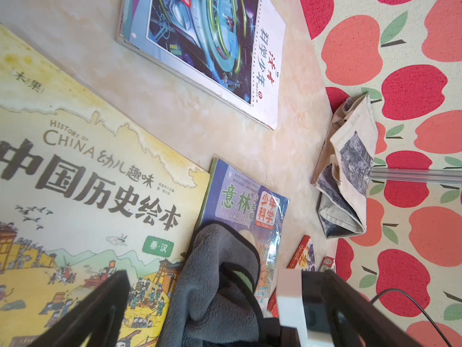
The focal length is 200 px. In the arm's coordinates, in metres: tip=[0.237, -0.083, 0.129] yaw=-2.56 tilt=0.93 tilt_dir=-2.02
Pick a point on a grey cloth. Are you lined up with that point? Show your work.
Grey cloth: at (213, 313)
Spot straight below the gripper: (125, 225)
Offset right in the picture ~ 0.060 m
Offset up in the picture ~ -0.085 m
Picture right, in the arm's axes = (cos(yaw), sin(yaw)) = (cos(-2.56), sin(-2.56)) = (-0.836, -0.549)
Picture up, in the arm's axes = (-sin(yaw), cos(yaw)) = (0.549, -0.836)
Move = offset right * picture right + offset up * picture up = 0.060 * (-0.836, -0.549) + (-0.085) * (0.549, -0.836) = (-0.097, 0.038) m
Target = tip + move = (0.237, -0.083) + (-0.097, 0.038) = (0.140, -0.045) m
Length of the move = sqrt((-0.097)**2 + 0.038**2) = 0.104 m
Lined up (within 0.02 m)? 0.104 >= 0.02, so no
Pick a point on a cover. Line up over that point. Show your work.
Cover: at (241, 204)
Spot straight below the gripper: (125, 225)
Offset right in the picture ~ 0.159 m
Offset up in the picture ~ -0.010 m, after correcting for the viewing angle (in raw pixels, the point is above the landing spot)
Picture right, in the arm's axes = (cos(yaw), sin(yaw)) = (cos(-2.56), sin(-2.56)) = (-0.836, -0.549)
Picture up, in the arm's axes = (-sin(yaw), cos(yaw)) = (0.549, -0.836)
Move = offset right * picture right + offset up * picture up = 0.159 * (-0.836, -0.549) + (-0.010) * (0.549, -0.836) = (-0.138, -0.079) m
Target = tip + move = (0.237, -0.083) + (-0.138, -0.079) = (0.099, -0.162) m
Length of the move = sqrt((-0.138)**2 + (-0.079)**2) = 0.159 m
Lined up before moving (within 0.02 m)? 0.159 >= 0.02, so no
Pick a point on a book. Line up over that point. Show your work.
Book: at (211, 34)
Spot straight below the gripper: (125, 225)
Offset right in the picture ~ 0.101 m
Offset up in the picture ~ 0.188 m
Picture right, in the arm's axes = (cos(yaw), sin(yaw)) = (cos(-2.56), sin(-2.56)) = (-0.836, -0.549)
Picture up, in the arm's axes = (-sin(yaw), cos(yaw)) = (0.549, -0.836)
Move = offset right * picture right + offset up * picture up = 0.101 * (-0.836, -0.549) + 0.188 * (0.549, -0.836) = (0.019, -0.213) m
Target = tip + move = (0.237, -0.083) + (0.019, -0.213) = (0.256, -0.296) m
Length of the move = sqrt(0.019**2 + (-0.213)**2) = 0.214 m
Lined up before moving (within 0.02 m)? 0.214 >= 0.02, so no
